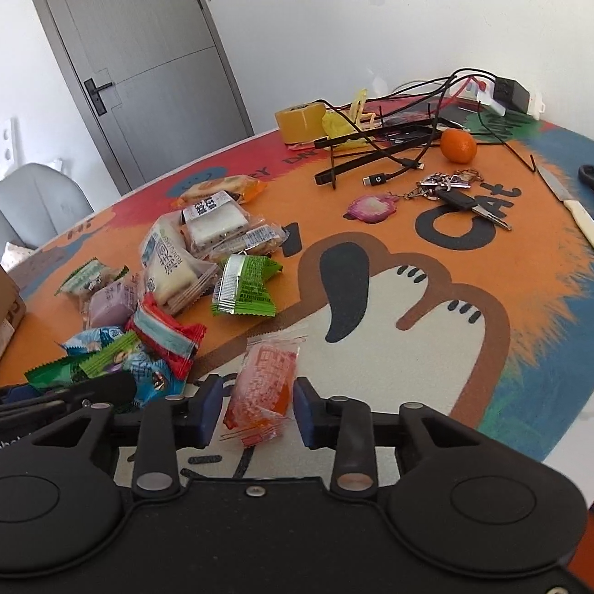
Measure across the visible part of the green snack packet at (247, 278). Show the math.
Real size ≈ 4.0 cm
Edges: (242, 314), (251, 255)
Apparent size = √((251 - 242)² + (314 - 255)²) = 60 px
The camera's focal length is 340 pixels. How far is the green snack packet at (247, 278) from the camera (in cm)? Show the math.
Depth = focal length · real size / apparent size = 340 · 4.0 / 60 = 22.7 cm
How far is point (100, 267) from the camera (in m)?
0.313
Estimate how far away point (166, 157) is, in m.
1.824
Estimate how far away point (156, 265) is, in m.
0.251
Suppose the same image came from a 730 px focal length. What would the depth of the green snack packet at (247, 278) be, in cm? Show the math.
Depth = focal length · real size / apparent size = 730 · 4.0 / 60 = 48.7 cm
